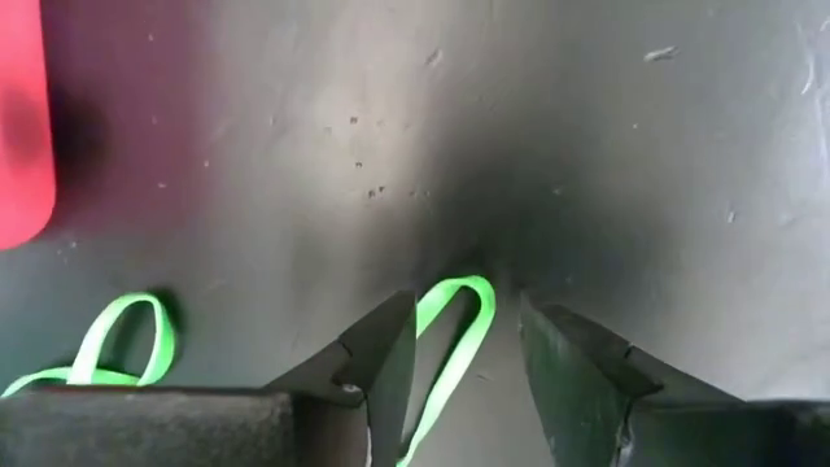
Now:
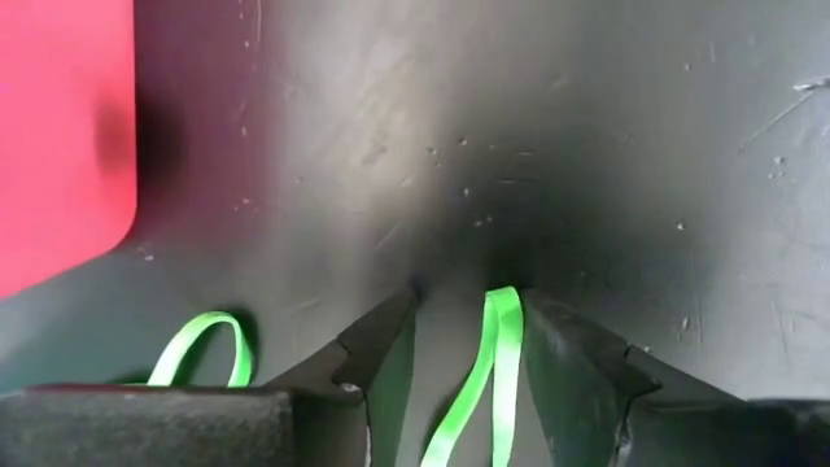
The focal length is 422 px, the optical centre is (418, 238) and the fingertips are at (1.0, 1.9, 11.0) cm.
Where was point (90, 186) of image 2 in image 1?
[4, 180]
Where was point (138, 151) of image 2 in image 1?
[57, 146]
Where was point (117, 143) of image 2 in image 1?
[30, 137]
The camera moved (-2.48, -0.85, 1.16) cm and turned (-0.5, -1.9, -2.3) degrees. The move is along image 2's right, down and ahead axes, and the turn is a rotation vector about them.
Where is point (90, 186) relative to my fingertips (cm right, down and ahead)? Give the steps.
In image 1: (4, 180)
Lens distortion: small
With the camera's turn undone = (4, 180) rotated by (0.5, 1.9, 2.3) degrees = (33, 162)
Parallax in x = 33 − 90 = -57 px
Pixels from centre = 33 − 418 = -385 px
Depth = (focal length × move right − pixels from centre × move ahead) ÷ parallax = (422 × (-2.48) − (-385) × 1.16) ÷ (-57) = (-1046.56 − (-446.6)) ÷ (-57) = -599.96 ÷ (-57) = 10.5 cm
Right of the camera ≈ -8.3 cm
Down from the camera ≈ -1.3 cm
Offset = (right, down, depth) − fingertips = (-8.3, -1.3, 10.5) − (1.0, 1.9, 11.0) = (-9.3, -3.2, -0.5) cm
Would the fingertips close on that exact spot? no
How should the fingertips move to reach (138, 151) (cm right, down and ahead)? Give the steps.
In image 1: (57, 146)
Lens distortion: small
With the camera's turn undone = (57, 146) rotated by (0.5, 1.9, 2.3) degrees = (84, 131)
Parallax in x = 84 − 138 = -54 px
Pixels from centre = 84 − 418 = -334 px
Depth = (focal length × move right − pixels from centre × move ahead) ÷ parallax = (422 × (-2.48) − (-334) × 1.16) ÷ (-54) = (-1046.56 − (-387.44)) ÷ (-54) = -659.12 ÷ (-54) = 12.2 cm
Right of the camera ≈ -8.2 cm
Down from the camera ≈ -2.6 cm
Offset = (right, down, depth) − fingertips = (-8.2, -2.6, 12.2) − (1.0, 1.9, 11.0) = (-9.2, -4.5, 1.2) cm
Would the fingertips close on that exact spot? no
